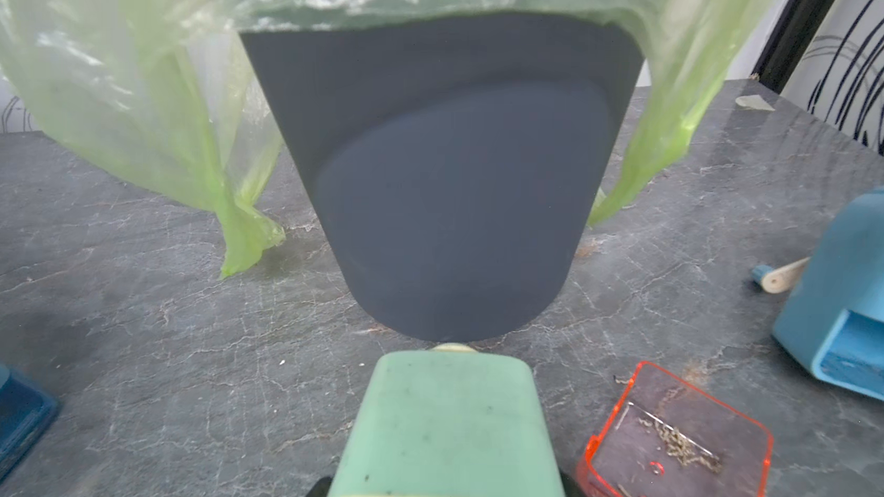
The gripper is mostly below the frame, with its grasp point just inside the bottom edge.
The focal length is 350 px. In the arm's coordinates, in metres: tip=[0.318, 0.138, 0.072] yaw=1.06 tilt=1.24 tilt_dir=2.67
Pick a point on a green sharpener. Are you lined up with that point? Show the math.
Green sharpener: at (440, 431)
Where the gripper would land, going straight down: (445, 492)
Error right in the picture ≈ 0.003 m
Error up in the picture ≈ 0.003 m
Picture right, in the arm's axes = (cos(yaw), sin(yaw)) = (cos(1.06), sin(1.06)) = (0.489, 0.872)
Picture up, in the arm's axes = (-sin(yaw), cos(yaw)) = (-0.872, 0.489)
Move = error right × picture right + error up × picture up = 0.003 × (0.489, 0.872) + 0.003 × (-0.872, 0.489) = (-0.001, 0.004) m
Goal = tip + move = (0.318, 0.138) + (-0.001, 0.004) = (0.317, 0.142) m
Distance to move = √((-0.001)² + 0.004²) = 0.004 m
Lined up (within 0.02 m)? 0.004 < 0.02, so yes
